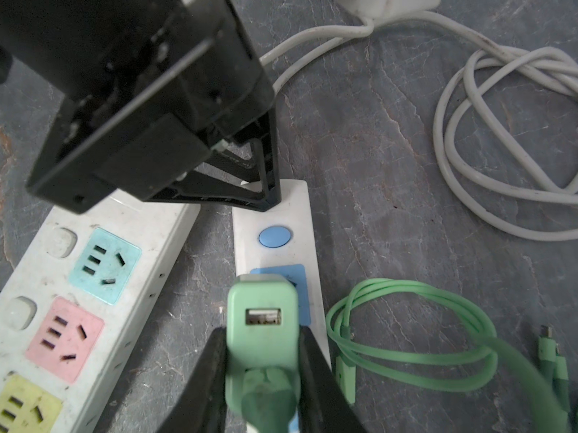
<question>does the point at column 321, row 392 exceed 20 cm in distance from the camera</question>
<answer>No.</answer>
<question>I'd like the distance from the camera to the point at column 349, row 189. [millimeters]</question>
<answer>Estimated at 196 mm.</answer>
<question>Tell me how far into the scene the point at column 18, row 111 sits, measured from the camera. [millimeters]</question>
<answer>Estimated at 173 mm.</answer>
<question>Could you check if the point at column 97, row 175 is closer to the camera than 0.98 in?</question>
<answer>No.</answer>
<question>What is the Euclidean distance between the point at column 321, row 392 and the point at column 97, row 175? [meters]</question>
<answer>They're about 0.080 m apart.</answer>
